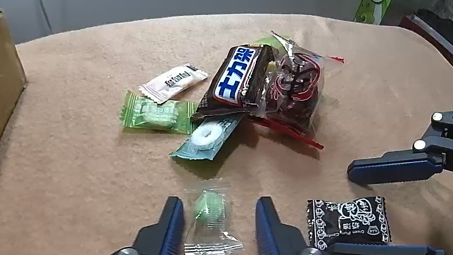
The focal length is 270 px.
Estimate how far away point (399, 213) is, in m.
0.139
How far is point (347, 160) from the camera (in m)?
0.161
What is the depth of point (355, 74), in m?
0.227
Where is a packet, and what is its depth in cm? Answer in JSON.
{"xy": [139, 111], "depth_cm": 15.4}
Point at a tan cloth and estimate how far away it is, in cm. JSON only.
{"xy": [72, 185], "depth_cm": 12.4}
